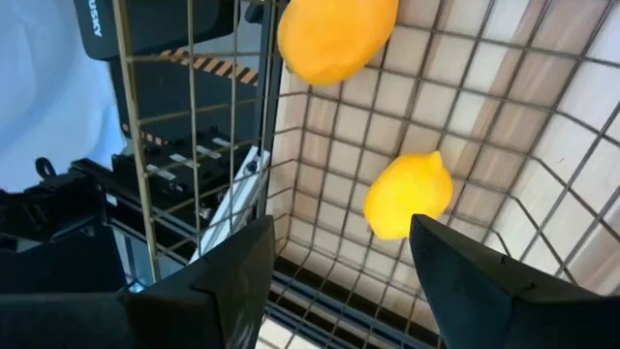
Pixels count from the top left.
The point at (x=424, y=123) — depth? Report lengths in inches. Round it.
8 in
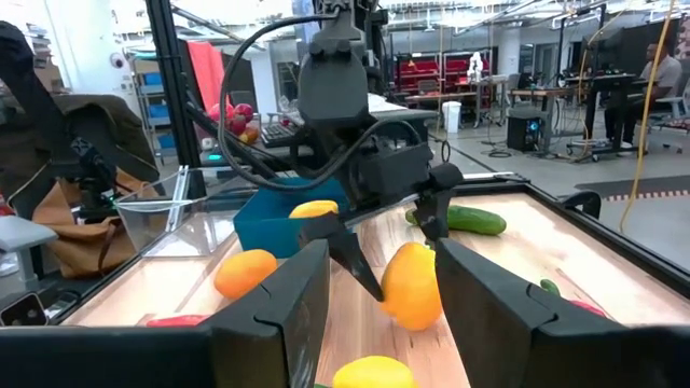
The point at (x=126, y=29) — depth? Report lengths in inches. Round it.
128 in
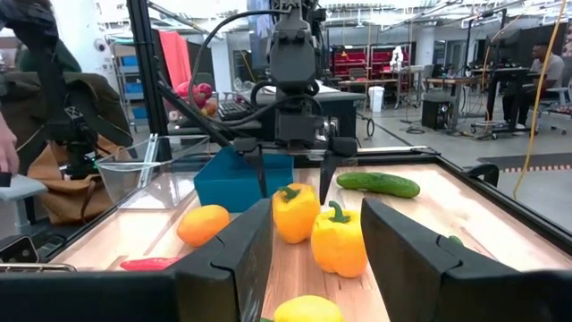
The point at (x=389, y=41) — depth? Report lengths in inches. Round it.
187 in
